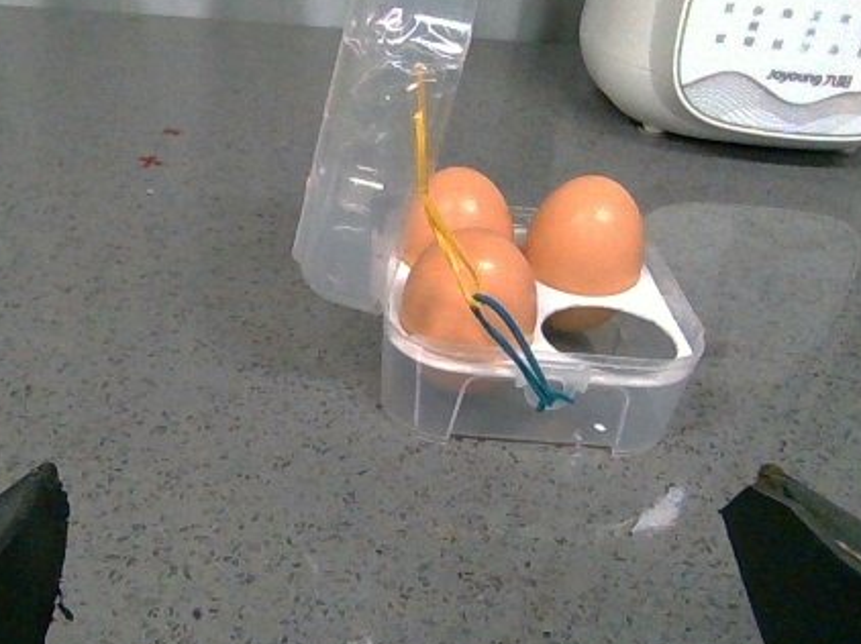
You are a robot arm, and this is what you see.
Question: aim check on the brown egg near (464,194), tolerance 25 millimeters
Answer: No

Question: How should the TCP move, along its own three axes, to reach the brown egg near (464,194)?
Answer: Right by 38 millimeters, down by 30 millimeters, forward by 181 millimeters

